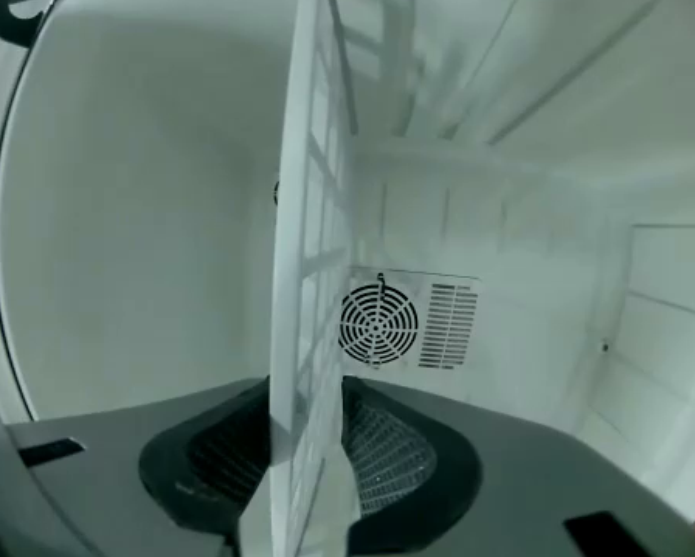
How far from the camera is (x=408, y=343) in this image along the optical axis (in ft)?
0.727

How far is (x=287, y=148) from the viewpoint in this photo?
0.064 metres

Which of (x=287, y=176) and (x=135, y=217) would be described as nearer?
(x=287, y=176)

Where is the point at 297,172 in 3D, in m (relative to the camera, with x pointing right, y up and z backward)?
(-0.015, 0.032, -0.066)

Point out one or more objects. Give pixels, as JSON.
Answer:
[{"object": "white grid shelf", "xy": [312, 314]}]

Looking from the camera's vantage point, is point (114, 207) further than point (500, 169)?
No

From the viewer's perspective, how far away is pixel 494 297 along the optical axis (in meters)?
0.215

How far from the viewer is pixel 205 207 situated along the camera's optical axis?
0.533 ft

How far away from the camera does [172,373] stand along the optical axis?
0.146 meters

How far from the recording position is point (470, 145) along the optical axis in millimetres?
177

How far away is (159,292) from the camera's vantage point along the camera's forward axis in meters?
0.133

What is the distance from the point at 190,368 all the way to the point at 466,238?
10.61 inches

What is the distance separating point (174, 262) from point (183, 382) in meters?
0.101

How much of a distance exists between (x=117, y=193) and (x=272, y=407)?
0.157 metres

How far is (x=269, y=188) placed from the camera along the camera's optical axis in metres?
0.213

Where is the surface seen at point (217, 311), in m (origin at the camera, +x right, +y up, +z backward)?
(-0.118, -0.032, -0.194)

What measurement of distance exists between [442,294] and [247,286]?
191 mm

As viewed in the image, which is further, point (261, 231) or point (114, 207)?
point (261, 231)
